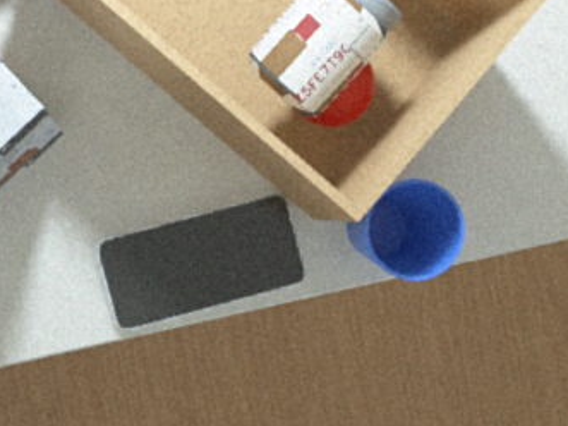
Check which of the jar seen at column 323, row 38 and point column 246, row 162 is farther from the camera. point column 246, row 162
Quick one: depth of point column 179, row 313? 88.2 cm
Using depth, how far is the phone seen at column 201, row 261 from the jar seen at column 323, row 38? 21.5 cm
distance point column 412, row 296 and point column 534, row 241 94.4 cm
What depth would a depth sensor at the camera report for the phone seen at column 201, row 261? 88.4 cm
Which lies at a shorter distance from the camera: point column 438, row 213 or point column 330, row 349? point column 438, row 213
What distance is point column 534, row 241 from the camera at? 93.1 cm
